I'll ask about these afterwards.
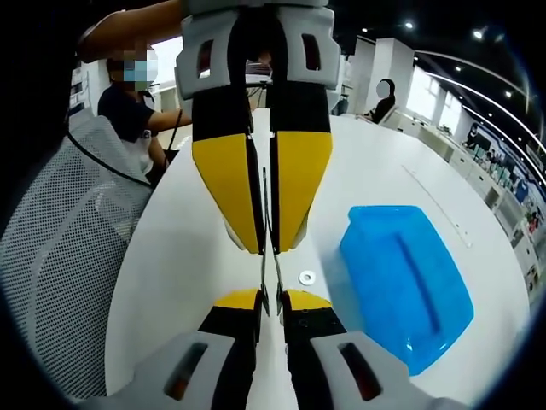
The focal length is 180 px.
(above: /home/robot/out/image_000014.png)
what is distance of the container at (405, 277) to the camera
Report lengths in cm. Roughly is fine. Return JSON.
{"answer_cm": 16}
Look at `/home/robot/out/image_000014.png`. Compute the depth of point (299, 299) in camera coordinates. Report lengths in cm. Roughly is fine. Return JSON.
{"answer_cm": 9}
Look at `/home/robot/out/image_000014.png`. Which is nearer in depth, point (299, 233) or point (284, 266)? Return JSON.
{"answer": "point (299, 233)"}
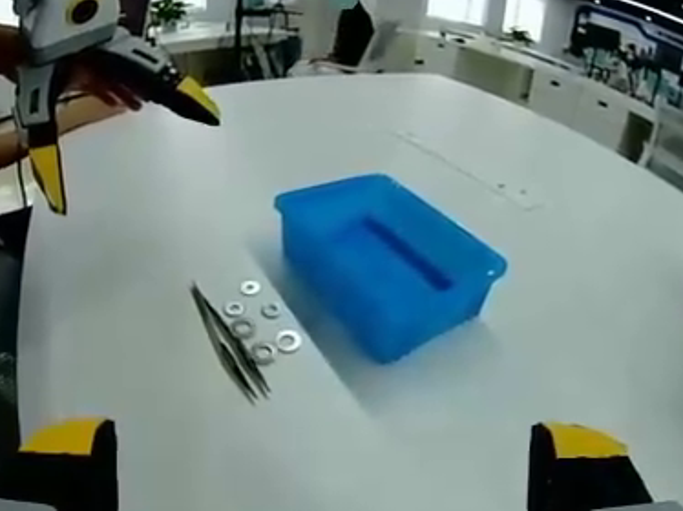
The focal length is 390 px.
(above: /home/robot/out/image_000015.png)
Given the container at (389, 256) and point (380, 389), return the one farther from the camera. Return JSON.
{"answer": "container at (389, 256)"}
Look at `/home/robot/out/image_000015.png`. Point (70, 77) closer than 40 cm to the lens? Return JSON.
{"answer": true}
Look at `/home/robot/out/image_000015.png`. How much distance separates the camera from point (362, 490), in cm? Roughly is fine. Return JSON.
{"answer_cm": 19}
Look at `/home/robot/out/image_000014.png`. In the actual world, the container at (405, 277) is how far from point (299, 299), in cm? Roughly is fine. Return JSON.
{"answer_cm": 16}
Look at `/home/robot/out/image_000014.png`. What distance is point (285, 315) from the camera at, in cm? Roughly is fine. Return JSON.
{"answer_cm": 8}
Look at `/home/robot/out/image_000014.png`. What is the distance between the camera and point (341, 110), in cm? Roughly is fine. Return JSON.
{"answer_cm": 211}
